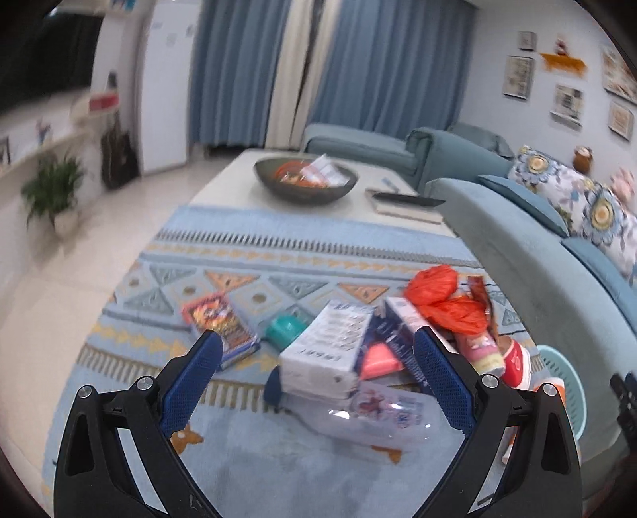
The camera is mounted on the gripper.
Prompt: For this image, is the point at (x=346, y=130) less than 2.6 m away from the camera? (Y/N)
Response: Y

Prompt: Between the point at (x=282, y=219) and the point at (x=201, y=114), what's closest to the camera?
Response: the point at (x=282, y=219)

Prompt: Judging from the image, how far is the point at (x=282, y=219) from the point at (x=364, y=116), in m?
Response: 2.18 m

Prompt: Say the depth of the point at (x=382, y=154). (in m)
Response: 1.35 m

